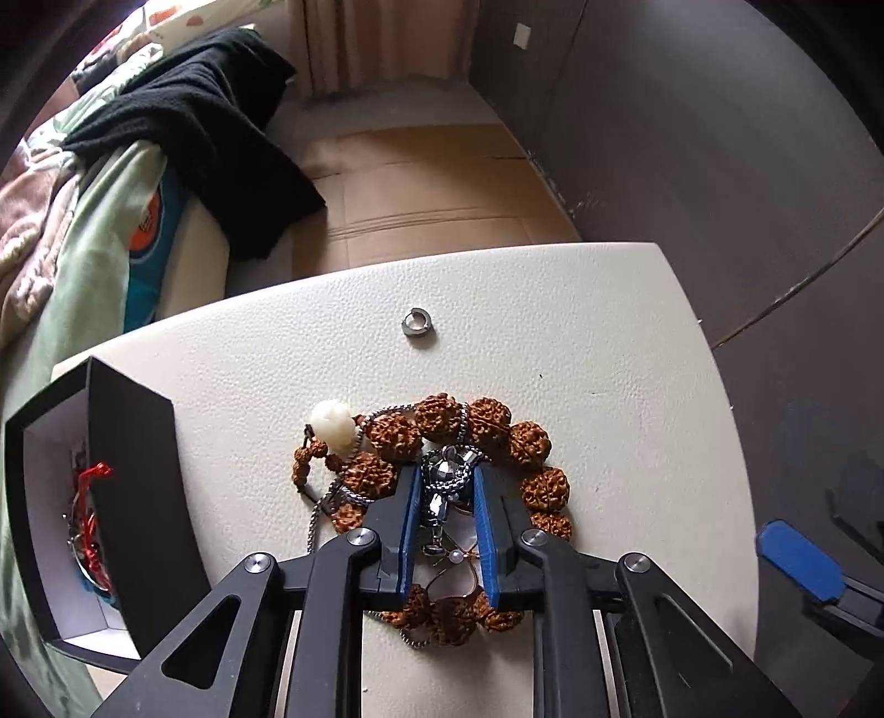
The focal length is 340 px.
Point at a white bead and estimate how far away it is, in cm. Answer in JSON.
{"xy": [332, 422], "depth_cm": 11.5}
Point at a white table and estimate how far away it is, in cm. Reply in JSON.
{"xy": [608, 359], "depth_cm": 14.8}
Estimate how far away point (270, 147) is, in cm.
46.6
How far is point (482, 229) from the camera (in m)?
0.727
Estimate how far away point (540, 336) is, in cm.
14.9
